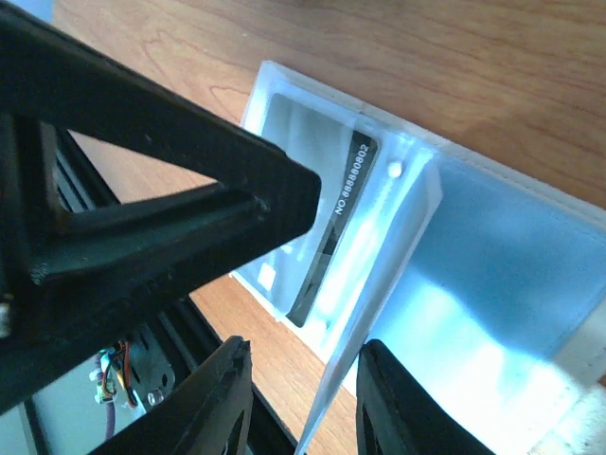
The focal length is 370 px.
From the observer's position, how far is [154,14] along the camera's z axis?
0.23 metres

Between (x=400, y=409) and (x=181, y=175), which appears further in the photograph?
(x=181, y=175)

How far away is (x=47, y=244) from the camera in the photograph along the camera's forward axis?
0.08 metres

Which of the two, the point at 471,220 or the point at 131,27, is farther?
the point at 131,27

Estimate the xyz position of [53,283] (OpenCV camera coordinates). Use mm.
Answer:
(-46, 11, 68)

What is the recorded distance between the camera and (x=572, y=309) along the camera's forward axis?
0.318 ft

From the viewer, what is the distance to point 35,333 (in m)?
0.06

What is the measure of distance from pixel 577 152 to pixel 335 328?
10.2cm

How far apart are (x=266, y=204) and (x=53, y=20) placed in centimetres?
41.1

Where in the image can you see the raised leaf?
(379,275)

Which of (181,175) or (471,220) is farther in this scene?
(181,175)

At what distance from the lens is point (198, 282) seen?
0.257 ft

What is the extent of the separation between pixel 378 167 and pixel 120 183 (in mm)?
232

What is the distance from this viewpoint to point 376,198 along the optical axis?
0.13 meters

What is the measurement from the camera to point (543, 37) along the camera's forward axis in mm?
100

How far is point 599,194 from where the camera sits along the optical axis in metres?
0.10

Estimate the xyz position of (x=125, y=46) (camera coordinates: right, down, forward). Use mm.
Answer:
(-126, -127, 261)

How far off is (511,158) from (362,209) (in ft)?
0.17
